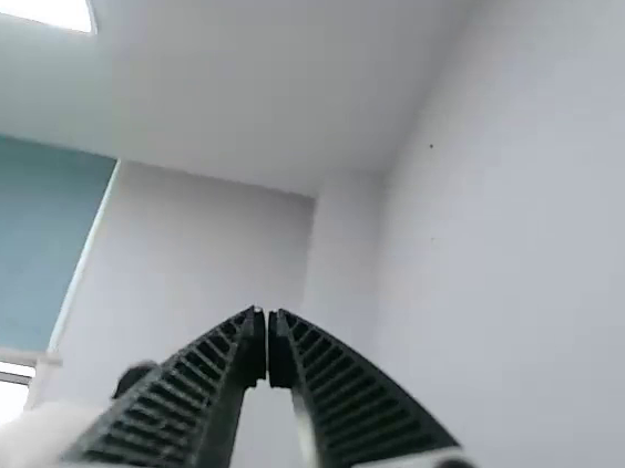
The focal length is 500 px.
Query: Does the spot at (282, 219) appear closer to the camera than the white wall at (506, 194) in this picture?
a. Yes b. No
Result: b
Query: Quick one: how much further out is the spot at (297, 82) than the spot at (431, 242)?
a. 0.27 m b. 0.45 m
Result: a
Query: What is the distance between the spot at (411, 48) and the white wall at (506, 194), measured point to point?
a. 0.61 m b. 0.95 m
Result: a
